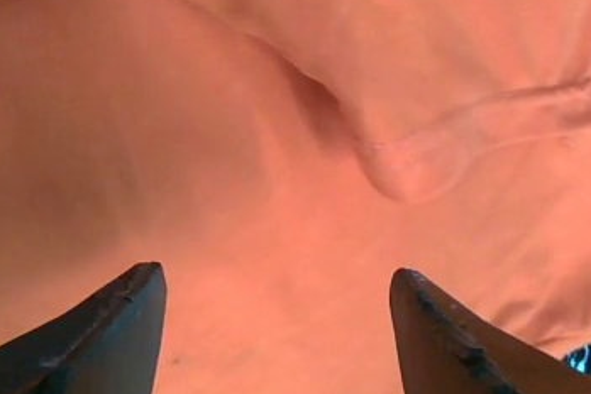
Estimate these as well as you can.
In the pointing direction, the distance still to close between the jaws and the orange shirt located at <288, 44> is 4 centimeters.
